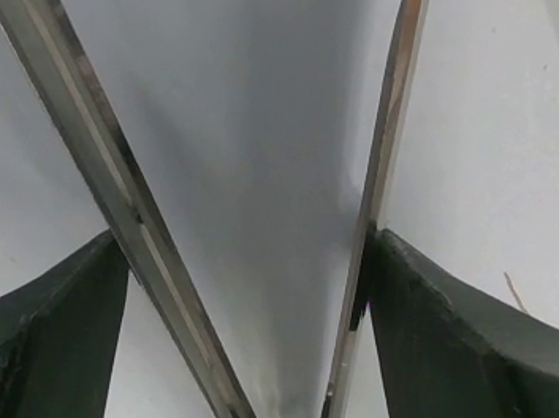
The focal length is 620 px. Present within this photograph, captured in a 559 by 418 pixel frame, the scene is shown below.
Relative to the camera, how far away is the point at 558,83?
0.127 metres

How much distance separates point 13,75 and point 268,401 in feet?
0.389

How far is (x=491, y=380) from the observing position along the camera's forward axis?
0.073 meters

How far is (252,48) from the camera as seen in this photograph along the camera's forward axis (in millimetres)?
128

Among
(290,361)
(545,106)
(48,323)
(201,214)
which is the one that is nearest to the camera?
(48,323)

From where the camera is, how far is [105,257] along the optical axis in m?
0.127

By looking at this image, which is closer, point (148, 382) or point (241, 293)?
point (241, 293)

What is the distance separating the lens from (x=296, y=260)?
0.523ft

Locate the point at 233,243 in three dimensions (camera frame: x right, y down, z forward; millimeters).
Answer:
(-12, 8, 158)

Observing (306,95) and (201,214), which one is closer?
(306,95)

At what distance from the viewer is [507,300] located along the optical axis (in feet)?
0.526

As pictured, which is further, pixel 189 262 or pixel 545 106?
pixel 189 262

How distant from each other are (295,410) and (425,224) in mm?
78

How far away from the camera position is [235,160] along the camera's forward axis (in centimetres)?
14.4

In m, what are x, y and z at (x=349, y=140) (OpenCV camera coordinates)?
(0.015, -0.016, 0.138)

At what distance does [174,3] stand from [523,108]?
0.249 ft

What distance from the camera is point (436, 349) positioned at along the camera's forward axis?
0.095 metres

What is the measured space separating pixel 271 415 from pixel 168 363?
0.118 ft

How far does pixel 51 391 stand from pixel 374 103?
0.084m

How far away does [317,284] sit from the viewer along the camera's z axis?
16.3 cm

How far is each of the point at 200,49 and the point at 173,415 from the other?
0.123 metres

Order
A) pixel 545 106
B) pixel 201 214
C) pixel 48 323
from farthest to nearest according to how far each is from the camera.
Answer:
pixel 201 214, pixel 545 106, pixel 48 323

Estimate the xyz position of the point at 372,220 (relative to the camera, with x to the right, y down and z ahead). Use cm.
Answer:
(2.2, 0.3, 15.0)
